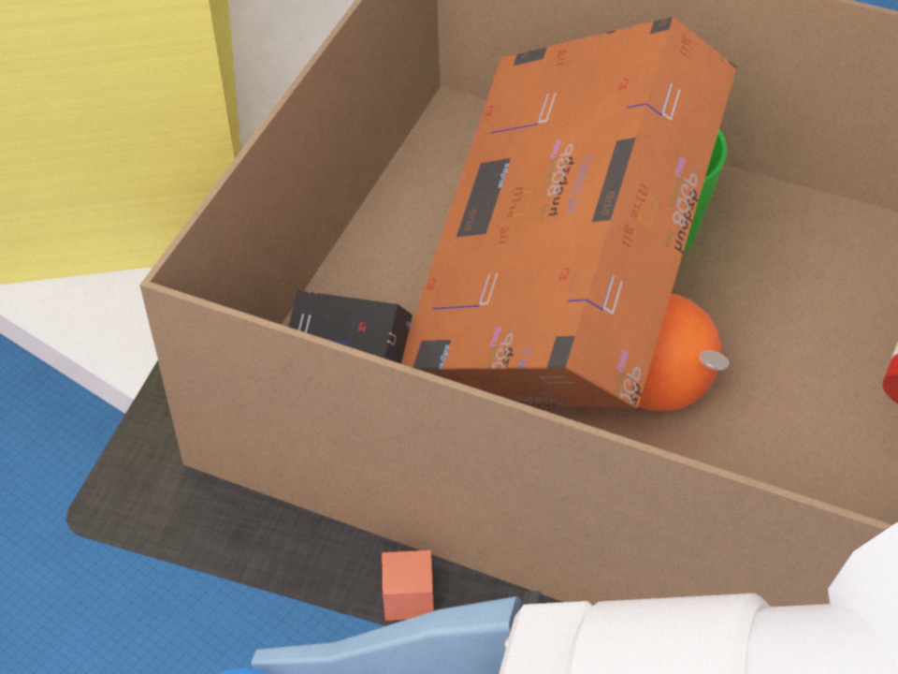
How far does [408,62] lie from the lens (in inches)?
46.98

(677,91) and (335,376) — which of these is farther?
(677,91)

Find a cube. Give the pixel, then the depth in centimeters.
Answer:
(407, 584), 94.8 centimeters

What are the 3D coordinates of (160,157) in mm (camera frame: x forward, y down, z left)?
(1083, -119, 192)

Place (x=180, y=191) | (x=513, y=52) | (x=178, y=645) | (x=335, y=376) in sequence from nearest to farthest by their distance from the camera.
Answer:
(x=335, y=376), (x=180, y=191), (x=513, y=52), (x=178, y=645)

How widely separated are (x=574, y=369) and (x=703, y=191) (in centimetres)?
23.8

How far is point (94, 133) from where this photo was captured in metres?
1.059

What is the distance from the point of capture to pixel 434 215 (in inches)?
46.52

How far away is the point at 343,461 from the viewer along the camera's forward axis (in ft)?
3.148

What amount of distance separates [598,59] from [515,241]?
0.410 feet

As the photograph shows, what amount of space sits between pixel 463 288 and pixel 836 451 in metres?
0.260

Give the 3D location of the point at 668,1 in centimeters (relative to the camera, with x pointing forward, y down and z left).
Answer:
(112.4, -23.1, -15.1)

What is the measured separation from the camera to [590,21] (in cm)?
116.5

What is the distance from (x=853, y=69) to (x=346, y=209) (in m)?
0.364

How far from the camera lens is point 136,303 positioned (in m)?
1.137

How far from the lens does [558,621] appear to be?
19.74 inches

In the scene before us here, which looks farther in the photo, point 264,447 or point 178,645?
point 178,645

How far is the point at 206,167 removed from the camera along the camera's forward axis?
3.591ft
